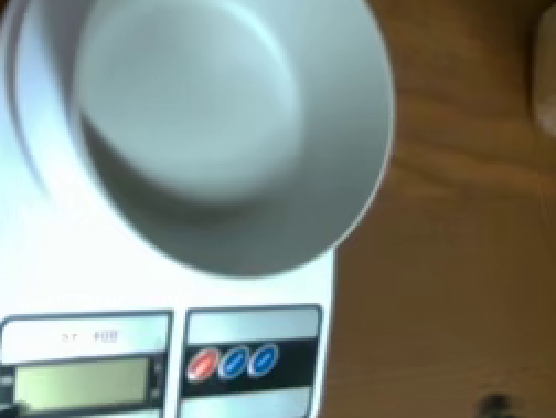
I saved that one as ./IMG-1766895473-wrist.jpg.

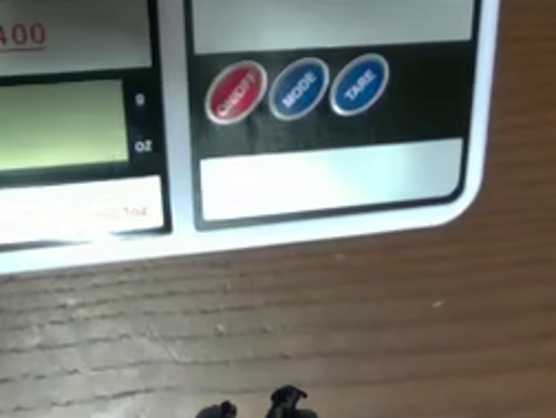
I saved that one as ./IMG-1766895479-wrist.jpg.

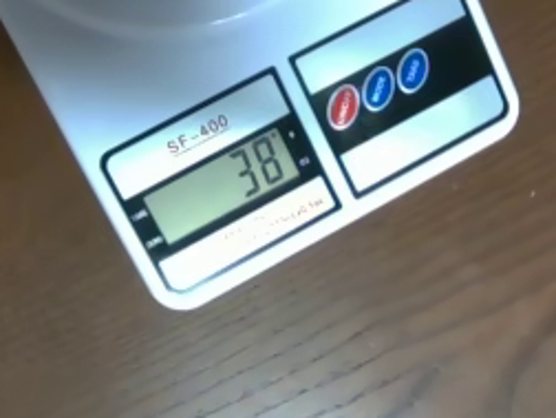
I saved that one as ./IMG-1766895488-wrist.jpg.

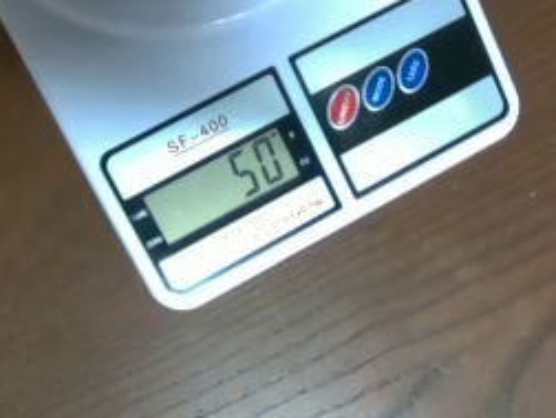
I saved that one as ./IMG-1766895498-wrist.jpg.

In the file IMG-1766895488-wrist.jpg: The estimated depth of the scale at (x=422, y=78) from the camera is 25.8 centimeters.
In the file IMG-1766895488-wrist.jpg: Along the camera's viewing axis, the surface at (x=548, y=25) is 28.5 centimeters out.
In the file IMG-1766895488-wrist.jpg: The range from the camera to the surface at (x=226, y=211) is 24.8 centimeters.
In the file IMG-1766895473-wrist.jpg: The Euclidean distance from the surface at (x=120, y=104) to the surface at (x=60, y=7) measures 3.9 centimeters.
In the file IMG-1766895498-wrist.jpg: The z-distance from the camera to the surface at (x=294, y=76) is 24.7 centimeters.
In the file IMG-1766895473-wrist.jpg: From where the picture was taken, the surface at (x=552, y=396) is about 44.9 centimeters away.
